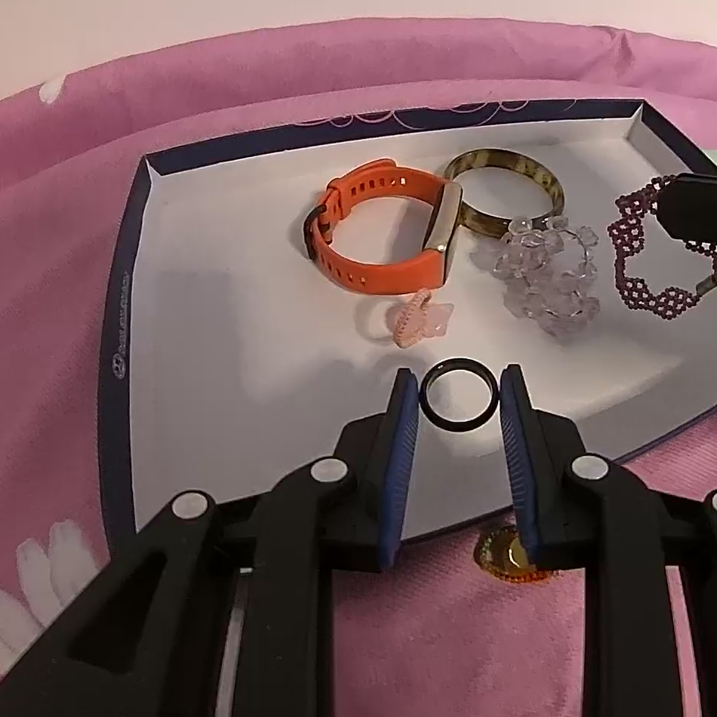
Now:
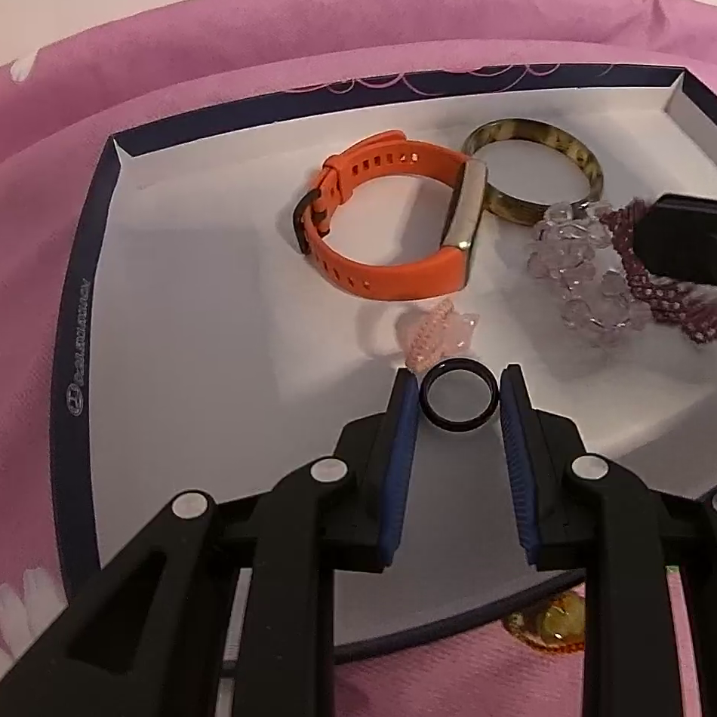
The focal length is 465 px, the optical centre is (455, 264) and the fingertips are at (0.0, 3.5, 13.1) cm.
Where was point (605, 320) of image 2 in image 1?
[560, 311]
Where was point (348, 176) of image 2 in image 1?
[347, 196]
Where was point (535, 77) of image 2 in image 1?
[507, 112]
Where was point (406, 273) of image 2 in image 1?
[395, 270]
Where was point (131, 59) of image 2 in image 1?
[153, 90]
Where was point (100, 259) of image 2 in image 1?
[137, 259]
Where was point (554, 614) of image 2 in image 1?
[516, 547]
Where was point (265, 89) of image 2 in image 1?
[276, 122]
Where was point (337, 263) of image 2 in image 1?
[340, 263]
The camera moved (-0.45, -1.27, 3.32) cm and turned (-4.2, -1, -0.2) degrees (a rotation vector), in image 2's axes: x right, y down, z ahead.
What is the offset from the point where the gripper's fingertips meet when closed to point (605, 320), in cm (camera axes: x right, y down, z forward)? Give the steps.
Match in image 1: (560, 311)
Lens distortion: small
With the camera's turn undone = (560, 311) rotated by (4.2, 1, 0.2) degrees = (568, 277)
Shift in y = 277 - 320 = -43 px
Pixels from centre = 277 - 264 = 13 px
Depth = (focal length · move down - pixels from centre · move ahead) / shift = (465 · (-1.27) - 13 · 3.32) / (-43) = (-590.55 - 43.16) / (-43) = -633.71 / (-43) = 14.7 cm
Right of the camera ≈ 5.0 cm
Down from the camera ≈ 1.9 cm
From the fingertips = (right, down, depth) - fingertips = (5.0, 1.9, 14.7) - (0.0, 3.5, 13.1) = (5.0, -1.6, 1.6) cm
Would the fingertips close on that exact spot? no
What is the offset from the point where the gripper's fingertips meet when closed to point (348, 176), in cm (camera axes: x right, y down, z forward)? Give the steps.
Match in image 1: (347, 196)
Lens distortion: small
With the camera's turn undone = (347, 196) rotated by (4.2, 1, 0.2) degrees = (354, 161)
Shift in y = 161 - 176 = -15 px
Pixels from centre = 161 - 264 = -103 px
Depth = (focal length · move down - pixels from centre · move ahead) / shift = (465 · (-1.27) - (-103) · 3.32) / (-15) = (-590.55 - (-341.96)) / (-15) = -248.59 / (-15) = 16.6 cm
Right of the camera = (x - centre x) · depth / focal length = (348 - 455) · 16.6 / 465 = -3.8 cm
Down from the camera = (y - centre y) · depth / focal length = (176 - 264) · 16.6 / 465 = -3.1 cm
From the fingertips = (right, down, depth) - fingertips = (-3.8, -3.1, 16.6) - (0.0, 3.5, 13.1) = (-3.8, -6.6, 3.5) cm
Would the fingertips close on that exact spot? no
